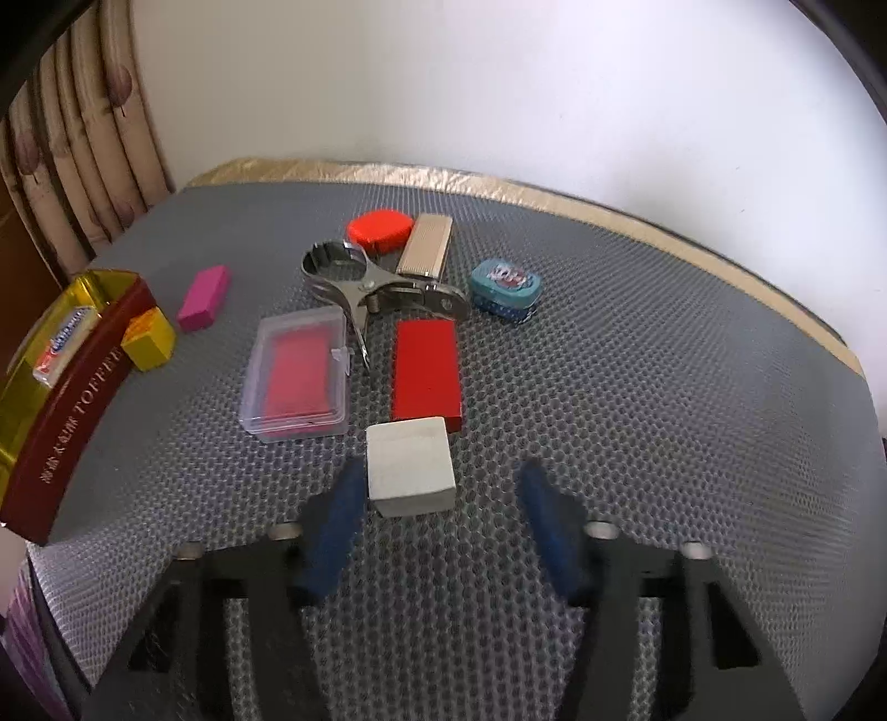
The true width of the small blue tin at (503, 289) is 41 mm.
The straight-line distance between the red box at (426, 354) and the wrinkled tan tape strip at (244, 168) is 523 mm.
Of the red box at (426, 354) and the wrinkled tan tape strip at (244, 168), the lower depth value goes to the red box.
